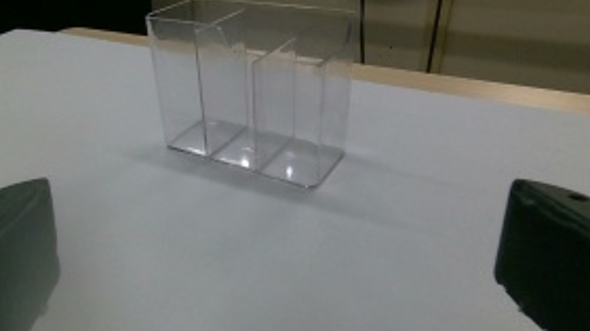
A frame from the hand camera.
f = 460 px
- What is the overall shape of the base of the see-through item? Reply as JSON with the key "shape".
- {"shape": "rectangular"}
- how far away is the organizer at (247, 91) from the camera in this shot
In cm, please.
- 28.5 centimetres.
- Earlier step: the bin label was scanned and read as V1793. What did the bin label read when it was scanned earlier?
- V1793
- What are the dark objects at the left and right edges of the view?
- Gripper fingers
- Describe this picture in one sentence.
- A clear plastic organizer with several compartments stands on a white tabletop, with two dark gripper fingers at the left and right edges.
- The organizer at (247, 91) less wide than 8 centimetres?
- No.
